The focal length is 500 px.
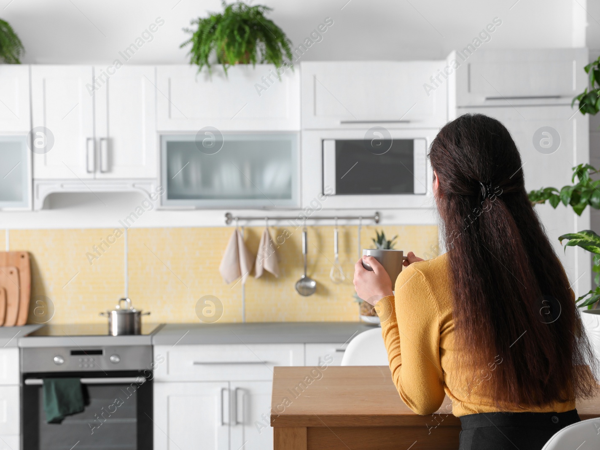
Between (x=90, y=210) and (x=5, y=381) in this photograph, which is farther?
(x=90, y=210)

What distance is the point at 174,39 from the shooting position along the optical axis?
9.21 feet

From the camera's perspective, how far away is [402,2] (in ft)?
9.34

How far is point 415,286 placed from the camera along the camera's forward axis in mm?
927

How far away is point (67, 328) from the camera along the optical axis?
2.59 m

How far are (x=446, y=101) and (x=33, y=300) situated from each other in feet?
8.03

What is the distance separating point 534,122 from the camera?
243 cm

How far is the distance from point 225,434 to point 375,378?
51.3 inches

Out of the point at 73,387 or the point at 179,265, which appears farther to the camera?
the point at 179,265

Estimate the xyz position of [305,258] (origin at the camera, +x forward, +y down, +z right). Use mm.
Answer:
(2801, 186, 28)

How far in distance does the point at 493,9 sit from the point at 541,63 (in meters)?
0.62

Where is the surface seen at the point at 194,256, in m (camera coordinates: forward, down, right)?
(2.80, 0.18, -0.59)

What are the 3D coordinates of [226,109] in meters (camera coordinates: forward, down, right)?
(2.54, -0.59, -0.37)

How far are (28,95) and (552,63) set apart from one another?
2.59 m

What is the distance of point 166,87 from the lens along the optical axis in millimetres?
2529

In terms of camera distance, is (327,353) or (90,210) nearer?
(327,353)

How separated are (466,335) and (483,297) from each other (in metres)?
0.07

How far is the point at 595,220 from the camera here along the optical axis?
2.79 meters

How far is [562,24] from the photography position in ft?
9.32

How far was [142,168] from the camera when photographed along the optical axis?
2.54 m

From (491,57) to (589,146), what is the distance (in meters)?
0.81
